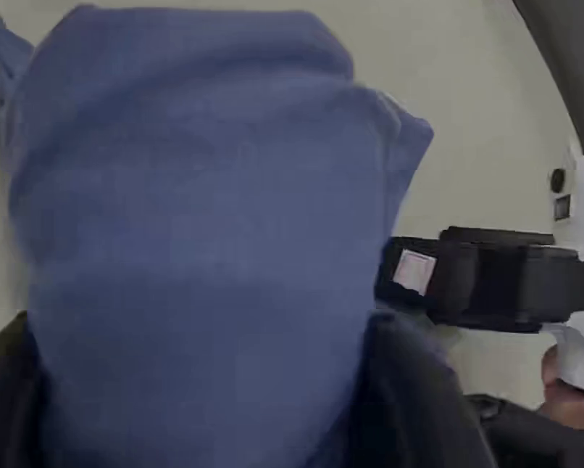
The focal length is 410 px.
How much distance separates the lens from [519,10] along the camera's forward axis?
28.79 inches

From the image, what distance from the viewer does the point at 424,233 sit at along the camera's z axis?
0.27 meters

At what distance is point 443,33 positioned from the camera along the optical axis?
1.279ft

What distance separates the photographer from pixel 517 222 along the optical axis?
0.38 metres

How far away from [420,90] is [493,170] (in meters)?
0.12

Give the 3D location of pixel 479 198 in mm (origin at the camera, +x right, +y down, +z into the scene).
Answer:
(161, -23, 335)

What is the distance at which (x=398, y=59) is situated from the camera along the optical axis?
310 mm

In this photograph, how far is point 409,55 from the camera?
1.060 feet

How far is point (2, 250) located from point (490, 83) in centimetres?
49.6

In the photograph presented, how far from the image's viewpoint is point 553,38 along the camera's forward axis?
687 mm

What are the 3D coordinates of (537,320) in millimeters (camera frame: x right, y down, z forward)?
(126, 51, 192)

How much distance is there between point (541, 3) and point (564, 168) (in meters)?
0.42

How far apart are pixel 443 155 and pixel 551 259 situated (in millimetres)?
142

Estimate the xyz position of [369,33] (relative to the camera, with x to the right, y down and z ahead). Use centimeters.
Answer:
(6.5, -15.0, 29.1)

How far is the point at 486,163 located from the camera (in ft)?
1.19

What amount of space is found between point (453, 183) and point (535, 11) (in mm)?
693

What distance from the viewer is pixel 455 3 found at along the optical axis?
0.46 meters

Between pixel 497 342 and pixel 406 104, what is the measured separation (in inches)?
8.06
